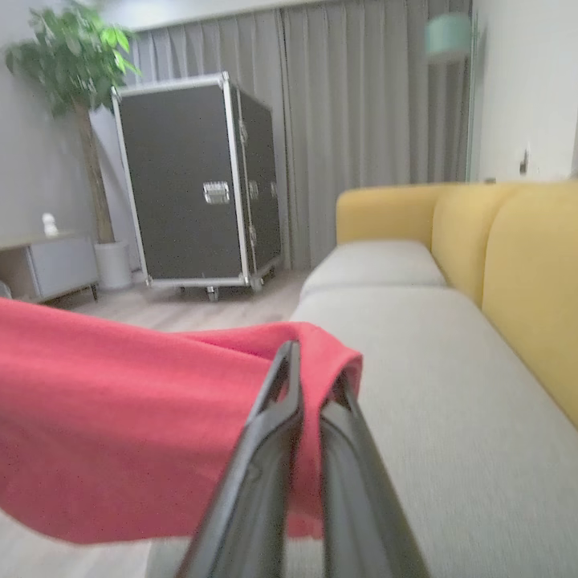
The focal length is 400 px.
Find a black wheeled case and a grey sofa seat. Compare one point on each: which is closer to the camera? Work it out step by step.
Black wheeled case: pixel (196, 127), depth ≈ 223.8 cm
Grey sofa seat: pixel (400, 263), depth ≈ 170.4 cm
Depths: 170.4 < 223.8
Closer: grey sofa seat
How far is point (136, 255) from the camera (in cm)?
362.1
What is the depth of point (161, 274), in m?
2.566
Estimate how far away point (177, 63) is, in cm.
321.6
